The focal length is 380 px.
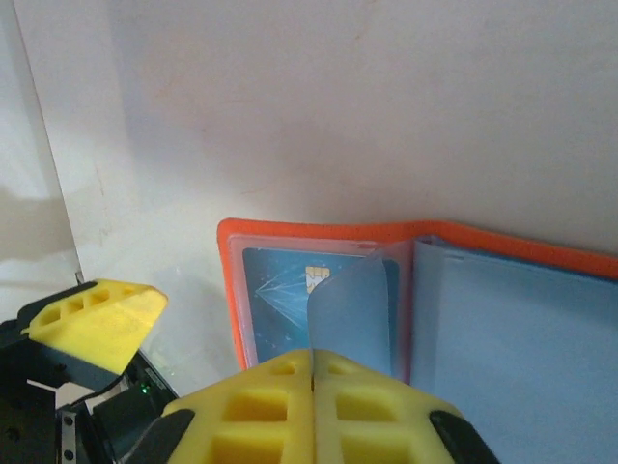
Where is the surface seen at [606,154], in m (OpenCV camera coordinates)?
(0.070, -0.018, 0.088)

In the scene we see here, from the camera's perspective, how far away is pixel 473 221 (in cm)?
11.6

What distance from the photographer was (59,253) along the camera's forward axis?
2.010ft

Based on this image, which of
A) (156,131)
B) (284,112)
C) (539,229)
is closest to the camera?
(539,229)

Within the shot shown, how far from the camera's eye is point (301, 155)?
164 millimetres

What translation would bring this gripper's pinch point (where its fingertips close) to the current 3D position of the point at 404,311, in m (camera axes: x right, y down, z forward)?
(0.033, -0.005, 0.041)

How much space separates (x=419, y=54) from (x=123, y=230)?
13.95 inches

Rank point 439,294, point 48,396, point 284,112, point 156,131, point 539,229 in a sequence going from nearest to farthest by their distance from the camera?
point 539,229, point 439,294, point 284,112, point 48,396, point 156,131

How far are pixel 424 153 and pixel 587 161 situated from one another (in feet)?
0.145

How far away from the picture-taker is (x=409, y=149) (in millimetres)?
126

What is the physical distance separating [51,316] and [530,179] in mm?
220

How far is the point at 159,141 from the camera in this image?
0.866 feet

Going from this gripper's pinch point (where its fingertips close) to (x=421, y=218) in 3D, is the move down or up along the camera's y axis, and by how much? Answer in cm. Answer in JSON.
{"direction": "up", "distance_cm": 3.8}

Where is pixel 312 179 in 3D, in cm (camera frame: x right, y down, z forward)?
(0.2, -2.3, 16.3)

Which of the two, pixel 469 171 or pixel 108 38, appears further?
pixel 108 38

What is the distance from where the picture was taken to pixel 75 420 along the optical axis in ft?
0.704

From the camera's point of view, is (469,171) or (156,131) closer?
(469,171)

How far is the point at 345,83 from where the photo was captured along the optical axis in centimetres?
13.7

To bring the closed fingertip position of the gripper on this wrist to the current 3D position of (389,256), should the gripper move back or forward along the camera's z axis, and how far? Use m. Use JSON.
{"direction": "forward", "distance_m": 0.032}

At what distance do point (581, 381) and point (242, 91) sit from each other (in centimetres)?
17.0

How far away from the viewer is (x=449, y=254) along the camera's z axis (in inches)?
4.66

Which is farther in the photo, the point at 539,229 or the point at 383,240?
the point at 383,240

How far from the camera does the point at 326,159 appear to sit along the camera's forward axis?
0.154 meters

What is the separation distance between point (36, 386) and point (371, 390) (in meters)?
0.201

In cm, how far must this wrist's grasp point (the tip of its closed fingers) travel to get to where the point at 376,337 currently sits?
4.3

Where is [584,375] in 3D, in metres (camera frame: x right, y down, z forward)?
(0.073, 0.038, 0.099)

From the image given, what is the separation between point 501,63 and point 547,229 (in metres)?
0.046
